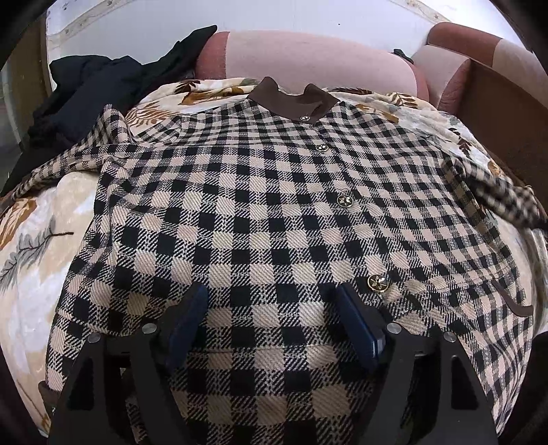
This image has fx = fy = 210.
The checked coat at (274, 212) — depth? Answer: Approximately 16.0 centimeters.
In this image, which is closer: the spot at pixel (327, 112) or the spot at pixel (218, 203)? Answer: The spot at pixel (218, 203), I think.
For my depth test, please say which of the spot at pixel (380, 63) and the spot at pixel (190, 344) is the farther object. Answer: My answer is the spot at pixel (380, 63).
